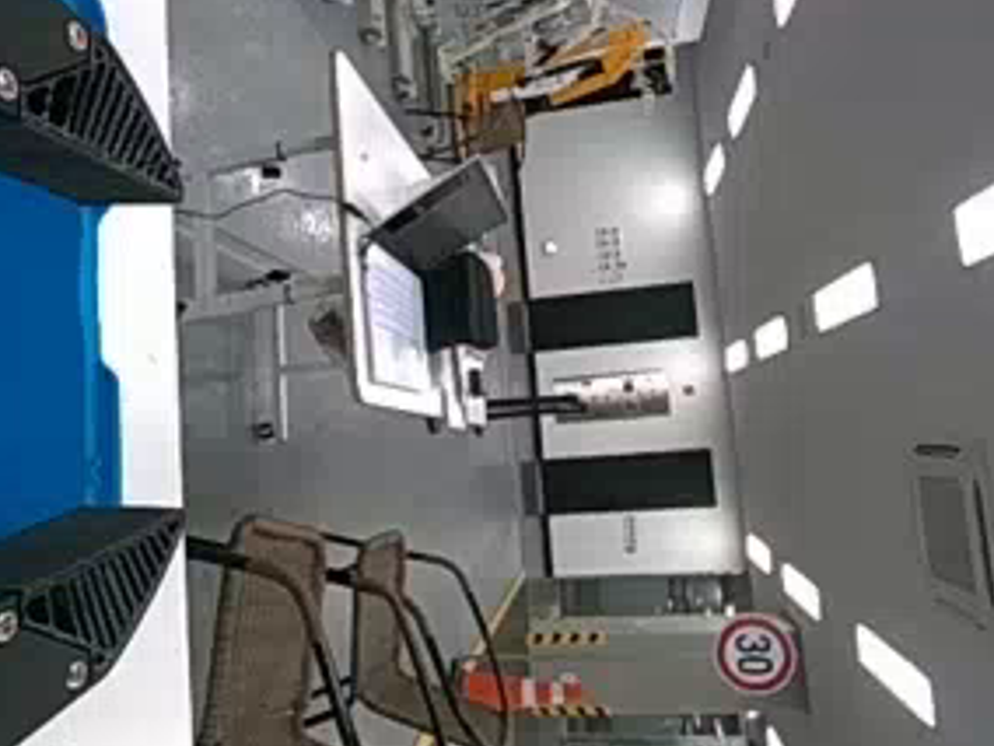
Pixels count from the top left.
From this photo, how wide is the round sign? Tell me briefly.
Approximately 0.46m.

